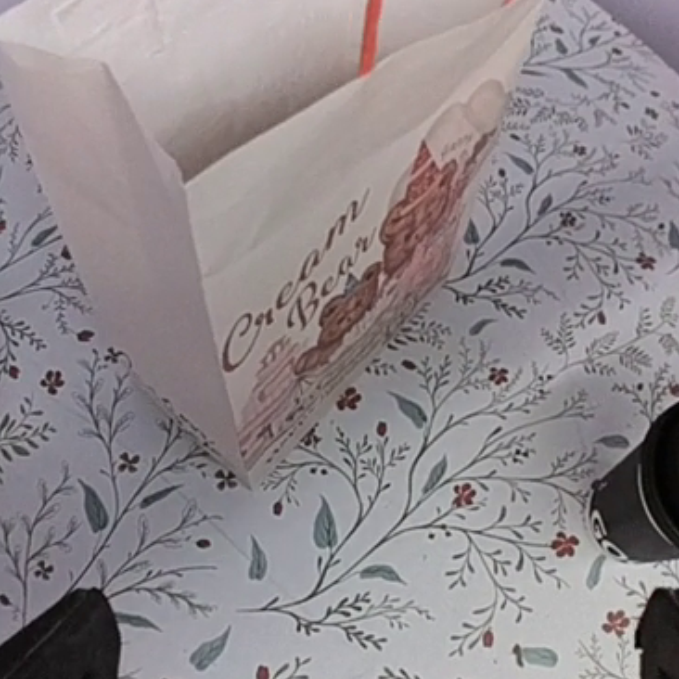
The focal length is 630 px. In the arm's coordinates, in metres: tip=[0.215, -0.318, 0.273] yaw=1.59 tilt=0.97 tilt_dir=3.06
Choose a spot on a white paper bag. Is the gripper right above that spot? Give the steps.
White paper bag: pixel (260, 203)
Where the gripper would land: (311, 639)
Gap right in the picture ≈ -0.028 m
Gap up in the picture ≈ 0.106 m
Picture right, in the arm's axes = (cos(yaw), sin(yaw)) = (cos(1.59), sin(1.59)) = (-0.019, 1.000)
Picture up, in the arm's axes = (-sin(yaw), cos(yaw)) = (-1.000, -0.019)
Move = gap right × picture right + gap up × picture up = -0.028 × (-0.019, 1.000) + 0.106 × (-1.000, -0.019) = (-0.105, -0.030) m
Target = tip + move = (0.215, -0.318) + (-0.105, -0.030) = (0.110, -0.348) m
Distance to move = √((-0.105)² + (-0.030)²) = 0.109 m
Lined up (within 0.02 m)? 0.109 ≥ 0.02, so no
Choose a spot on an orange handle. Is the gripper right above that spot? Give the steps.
Orange handle: pixel (368, 67)
Where the gripper would land: (311, 639)
Gap right in the picture ≈ -0.002 m
Gap up in the picture ≈ 0.134 m
Picture right, in the arm's axes = (cos(yaw), sin(yaw)) = (cos(1.59), sin(1.59)) = (-0.019, 1.000)
Picture up, in the arm's axes = (-sin(yaw), cos(yaw)) = (-1.000, -0.019)
Move = gap right × picture right + gap up × picture up = -0.002 × (-0.019, 1.000) + 0.134 × (-1.000, -0.019) = (-0.134, -0.005) m
Target = tip + move = (0.215, -0.318) + (-0.134, -0.005) = (0.081, -0.323) m
Distance to move = √((-0.134)² + (-0.005)²) = 0.134 m
Lined up (within 0.02 m)? 0.134 ≥ 0.02, so no
